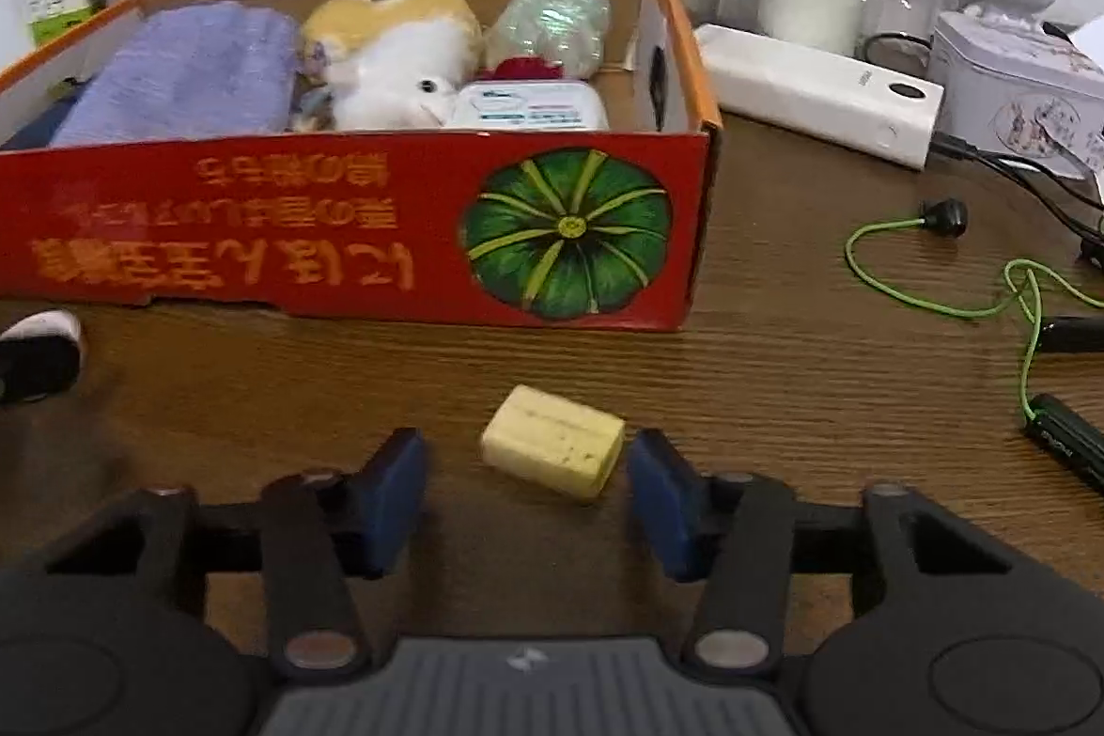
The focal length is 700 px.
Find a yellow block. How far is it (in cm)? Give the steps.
Location: (540, 438)
Opposite edges: (536, 483), (566, 399)
Span in pixels = √((566 − 536)² + (483 − 399)²) = 89 px
Actual span ≈ 2.3 cm
Distance = focal length × actual span / span in pixels = 700 × 2.3 / 89 = 18.1 cm
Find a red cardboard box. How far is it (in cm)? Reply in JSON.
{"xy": [426, 226], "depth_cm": 19.7}
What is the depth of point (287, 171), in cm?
18.8
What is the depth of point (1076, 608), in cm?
5.0
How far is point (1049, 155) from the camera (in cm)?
30.6
